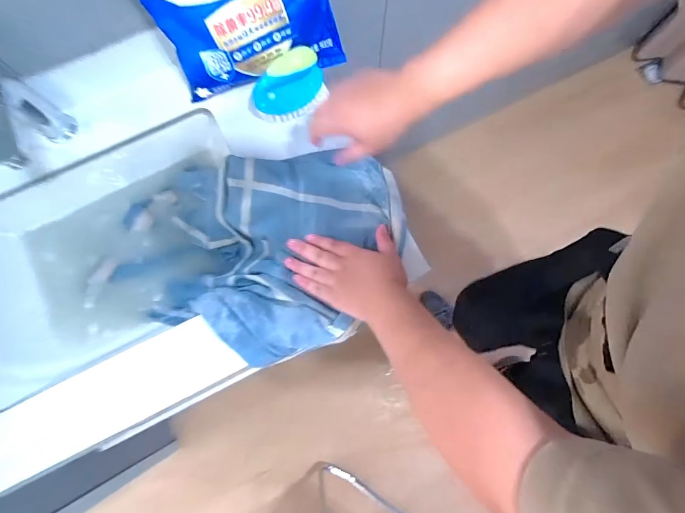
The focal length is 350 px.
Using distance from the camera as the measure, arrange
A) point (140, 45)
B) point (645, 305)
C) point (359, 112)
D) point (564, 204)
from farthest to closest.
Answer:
1. point (564, 204)
2. point (140, 45)
3. point (359, 112)
4. point (645, 305)

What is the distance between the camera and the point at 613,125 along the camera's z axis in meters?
1.046

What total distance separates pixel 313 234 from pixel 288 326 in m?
0.133

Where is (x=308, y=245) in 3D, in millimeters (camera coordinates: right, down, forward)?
(-47, -16, 480)

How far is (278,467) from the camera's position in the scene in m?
1.161

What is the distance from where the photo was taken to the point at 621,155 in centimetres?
107.4

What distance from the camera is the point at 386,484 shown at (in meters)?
1.170

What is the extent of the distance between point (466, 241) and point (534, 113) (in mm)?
464

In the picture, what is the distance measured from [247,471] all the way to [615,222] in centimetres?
145.5

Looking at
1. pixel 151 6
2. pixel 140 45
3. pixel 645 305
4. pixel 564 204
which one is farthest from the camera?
pixel 564 204

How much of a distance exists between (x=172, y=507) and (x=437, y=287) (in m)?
1.121

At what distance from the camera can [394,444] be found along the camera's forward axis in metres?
1.213

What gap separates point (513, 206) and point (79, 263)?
4.073 feet

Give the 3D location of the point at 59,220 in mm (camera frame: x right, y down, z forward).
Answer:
(-460, -59, 565)

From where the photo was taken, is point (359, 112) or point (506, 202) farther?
point (506, 202)

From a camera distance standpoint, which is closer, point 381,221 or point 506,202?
point 381,221

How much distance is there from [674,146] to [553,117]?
0.333 m

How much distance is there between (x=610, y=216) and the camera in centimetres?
113.7

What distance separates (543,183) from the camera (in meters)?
1.180

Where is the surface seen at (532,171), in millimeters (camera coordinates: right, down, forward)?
(641, -289, 1172)

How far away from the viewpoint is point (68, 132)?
524 mm

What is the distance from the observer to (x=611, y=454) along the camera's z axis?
19.7 cm

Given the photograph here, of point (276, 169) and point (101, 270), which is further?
point (101, 270)
